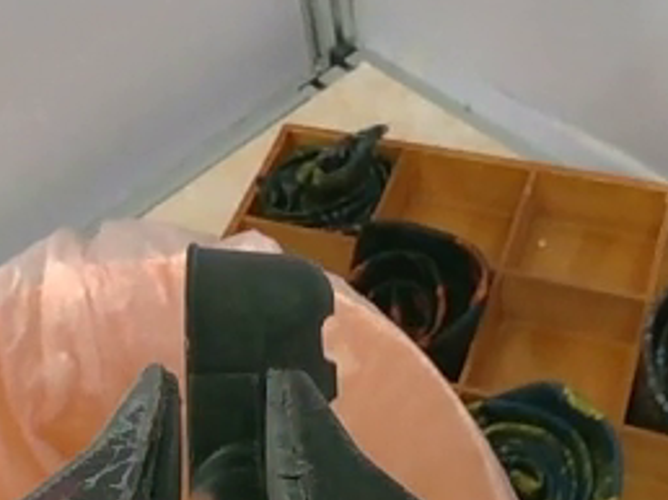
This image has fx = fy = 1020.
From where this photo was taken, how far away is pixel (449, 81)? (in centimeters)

78.9 cm

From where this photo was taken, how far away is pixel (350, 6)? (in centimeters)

83.6 cm

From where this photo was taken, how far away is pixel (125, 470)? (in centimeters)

10.2 cm

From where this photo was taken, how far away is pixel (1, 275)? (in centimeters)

36.3 cm

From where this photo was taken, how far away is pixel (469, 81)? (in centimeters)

77.8 cm

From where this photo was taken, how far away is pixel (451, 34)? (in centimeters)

76.8 cm

